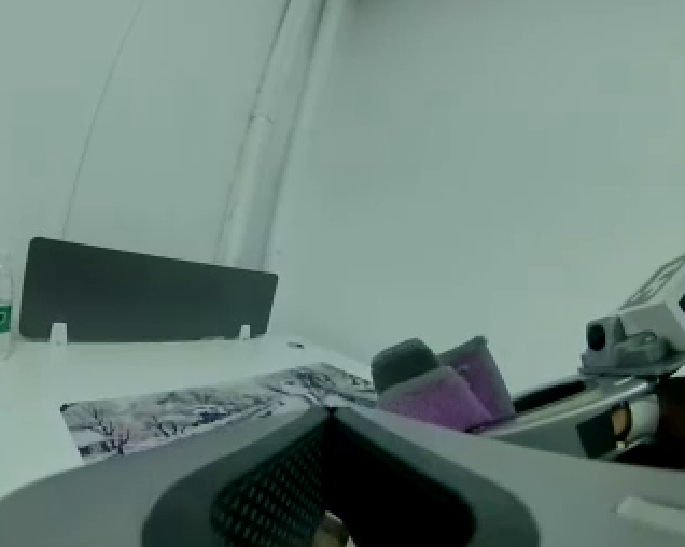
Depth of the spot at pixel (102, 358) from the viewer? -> 0.649 m
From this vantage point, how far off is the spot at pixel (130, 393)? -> 0.555 m
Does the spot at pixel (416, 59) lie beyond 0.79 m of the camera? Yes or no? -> Yes
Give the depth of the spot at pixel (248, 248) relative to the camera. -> 1.213 m
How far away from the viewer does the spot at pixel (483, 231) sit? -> 1.067 m
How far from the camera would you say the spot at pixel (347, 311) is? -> 1.271 m
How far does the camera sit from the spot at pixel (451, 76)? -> 1.133 m
